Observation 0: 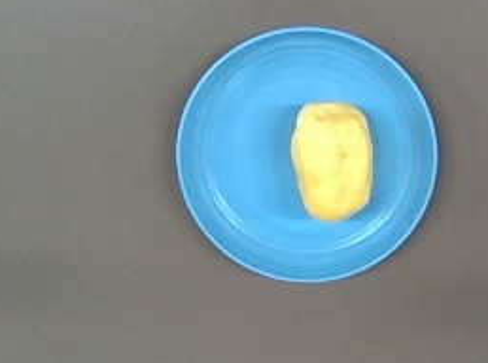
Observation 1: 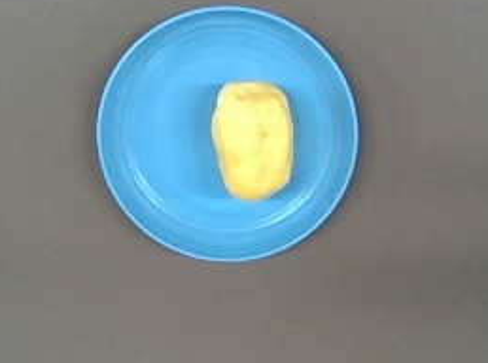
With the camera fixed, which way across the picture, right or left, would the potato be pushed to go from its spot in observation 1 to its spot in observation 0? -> right
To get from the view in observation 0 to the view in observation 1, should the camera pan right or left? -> right
